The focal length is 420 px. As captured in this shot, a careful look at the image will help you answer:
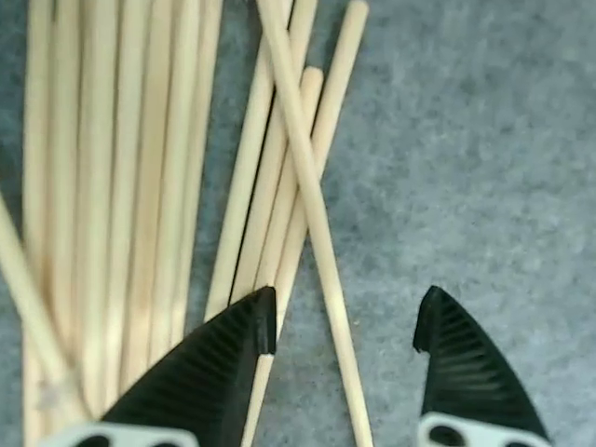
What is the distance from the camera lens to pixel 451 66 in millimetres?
122

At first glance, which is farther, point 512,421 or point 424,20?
point 424,20

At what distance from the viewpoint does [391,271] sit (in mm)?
132

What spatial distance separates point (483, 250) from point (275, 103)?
0.08 meters

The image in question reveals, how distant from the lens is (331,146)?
122 mm

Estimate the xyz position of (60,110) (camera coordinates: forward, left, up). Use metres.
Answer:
(0.108, 0.063, 0.029)

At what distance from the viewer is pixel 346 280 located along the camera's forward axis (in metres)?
0.13

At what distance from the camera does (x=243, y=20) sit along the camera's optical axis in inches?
4.42

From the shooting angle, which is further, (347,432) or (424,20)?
(347,432)

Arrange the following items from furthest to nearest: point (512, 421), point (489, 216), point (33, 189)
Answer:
1. point (489, 216)
2. point (33, 189)
3. point (512, 421)

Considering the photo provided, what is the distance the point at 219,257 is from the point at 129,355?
0.04 meters

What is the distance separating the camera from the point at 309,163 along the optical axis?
0.383 ft

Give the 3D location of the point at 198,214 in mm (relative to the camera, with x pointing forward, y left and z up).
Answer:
(121, 31, 3)

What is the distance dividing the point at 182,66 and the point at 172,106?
0.01 meters

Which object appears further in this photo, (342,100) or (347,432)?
(347,432)

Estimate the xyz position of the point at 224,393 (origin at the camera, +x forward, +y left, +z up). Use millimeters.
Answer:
(88, 17, -35)

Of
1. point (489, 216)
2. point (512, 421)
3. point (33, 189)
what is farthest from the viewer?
point (489, 216)

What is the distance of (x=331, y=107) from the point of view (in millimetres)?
117

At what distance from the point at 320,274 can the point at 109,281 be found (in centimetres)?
6.0

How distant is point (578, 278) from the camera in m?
0.14

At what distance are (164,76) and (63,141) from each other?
3.1 cm

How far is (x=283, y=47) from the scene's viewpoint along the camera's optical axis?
0.360 feet
